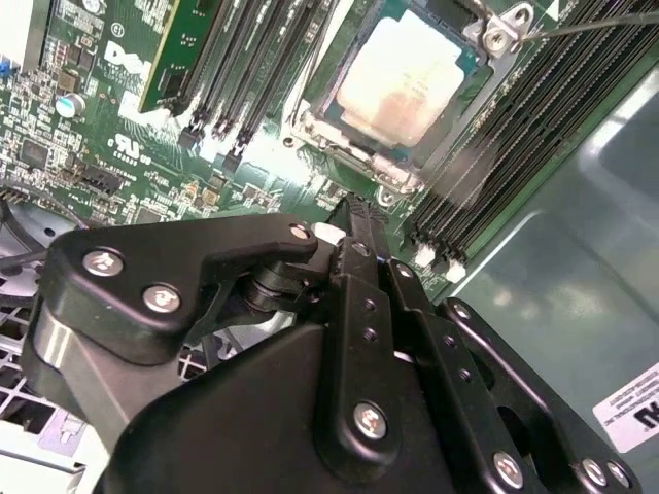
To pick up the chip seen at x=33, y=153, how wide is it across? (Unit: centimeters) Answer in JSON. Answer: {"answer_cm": 1.2}
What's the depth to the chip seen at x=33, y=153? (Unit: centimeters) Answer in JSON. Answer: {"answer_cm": 19.2}
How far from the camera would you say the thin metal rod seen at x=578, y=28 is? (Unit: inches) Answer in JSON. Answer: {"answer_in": 6.2}
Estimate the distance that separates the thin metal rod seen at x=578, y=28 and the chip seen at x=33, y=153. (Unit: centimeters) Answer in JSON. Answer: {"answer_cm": 24.4}
